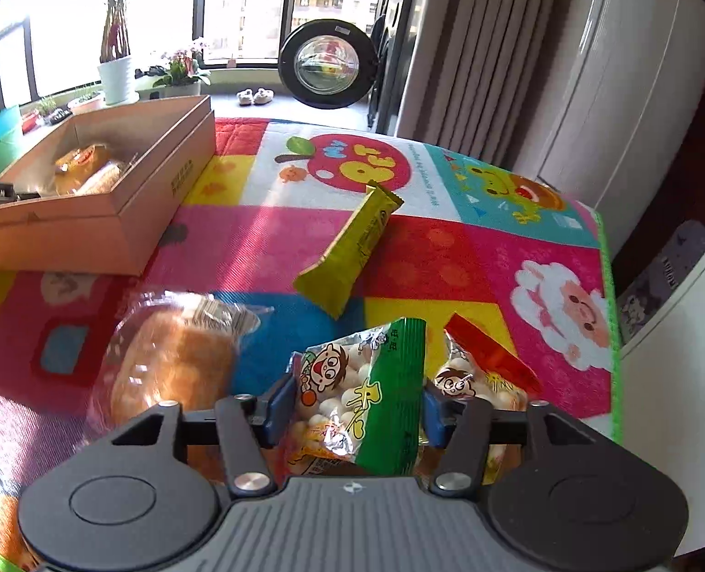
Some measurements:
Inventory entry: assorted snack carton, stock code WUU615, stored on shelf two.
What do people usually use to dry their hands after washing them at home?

A towel

The spot at pixel (255,102) further away than the spot at pixel (96,274)? (Y/N)

Y

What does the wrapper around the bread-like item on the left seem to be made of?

It seems to be made of clear, thin plastic.

What's the range from the camera to the spot at pixel (198,270)? (Unit: centimeters) Roughly is fine.

22

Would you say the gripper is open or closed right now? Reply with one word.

Closed

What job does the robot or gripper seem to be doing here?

It seems to be picking up packaged snacks, perhaps to put them in the box.

Check which of the spot at pixel (530,212) and the spot at pixel (287,317) is farther from the camera.

spot at pixel (530,212)

is the woven cartoon play mat seen at (439,247) behind the long yellow-green wafer bar seen at (353,247) depth-wise
(Y/N)

Y

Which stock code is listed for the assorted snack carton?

WUU615

